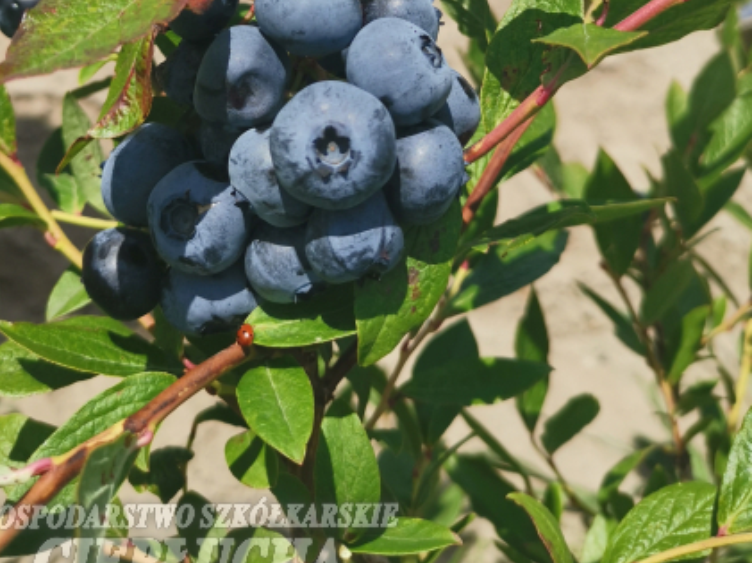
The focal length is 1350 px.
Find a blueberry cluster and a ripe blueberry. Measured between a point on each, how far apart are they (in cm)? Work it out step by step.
Blueberry cluster: pixel (283, 152), depth ≈ 19.4 cm
Ripe blueberry: pixel (333, 145), depth ≈ 19.0 cm
Offset across the image ≈ 0.7 cm
Depth offset = 19.4 - 19.0 = 0.4 cm
Total distance = √(offset across the image² + depth offset²) = √(0.7² + 0.4²) = 0.8 cm
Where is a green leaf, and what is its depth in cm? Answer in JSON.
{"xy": [113, 2], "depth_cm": 18.4}
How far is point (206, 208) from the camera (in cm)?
21.0
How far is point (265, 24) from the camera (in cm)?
20.0
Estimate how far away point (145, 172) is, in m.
0.219
